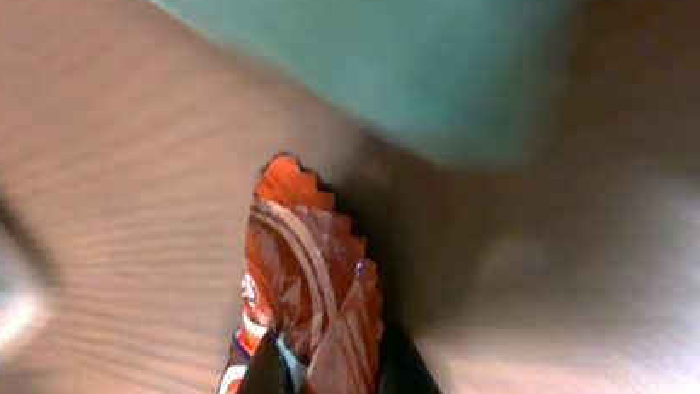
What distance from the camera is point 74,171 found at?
0.121 m

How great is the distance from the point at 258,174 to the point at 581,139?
0.050m

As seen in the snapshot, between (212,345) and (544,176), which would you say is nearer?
(544,176)

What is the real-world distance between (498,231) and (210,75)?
4.7 cm

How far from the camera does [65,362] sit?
0.749 feet

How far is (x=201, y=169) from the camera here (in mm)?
97

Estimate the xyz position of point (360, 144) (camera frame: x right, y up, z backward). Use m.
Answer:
(0.001, 0.007, -0.077)

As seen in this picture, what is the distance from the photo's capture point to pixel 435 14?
6.1 centimetres

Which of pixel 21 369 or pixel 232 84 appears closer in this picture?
pixel 232 84

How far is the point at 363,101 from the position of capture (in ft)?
0.236

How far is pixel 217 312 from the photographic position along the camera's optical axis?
0.430 ft

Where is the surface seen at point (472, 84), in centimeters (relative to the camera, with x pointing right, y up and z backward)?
(1.4, 1.3, -6.4)

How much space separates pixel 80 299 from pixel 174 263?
0.066 metres

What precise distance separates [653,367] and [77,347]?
0.194 metres

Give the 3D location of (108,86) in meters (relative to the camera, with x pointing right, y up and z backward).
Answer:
(-0.043, 0.020, -0.095)

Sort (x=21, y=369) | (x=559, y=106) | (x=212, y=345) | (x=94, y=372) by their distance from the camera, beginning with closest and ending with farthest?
(x=559, y=106) → (x=212, y=345) → (x=94, y=372) → (x=21, y=369)

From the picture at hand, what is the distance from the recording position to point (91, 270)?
152 mm

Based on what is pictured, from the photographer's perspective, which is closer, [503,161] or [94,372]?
[503,161]

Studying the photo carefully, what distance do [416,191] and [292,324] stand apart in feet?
0.084

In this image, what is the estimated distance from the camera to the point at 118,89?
94mm

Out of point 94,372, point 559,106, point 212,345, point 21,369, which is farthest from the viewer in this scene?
point 21,369

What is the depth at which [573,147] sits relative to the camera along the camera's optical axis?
0.207ft

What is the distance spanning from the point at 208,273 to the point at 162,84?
4.8cm
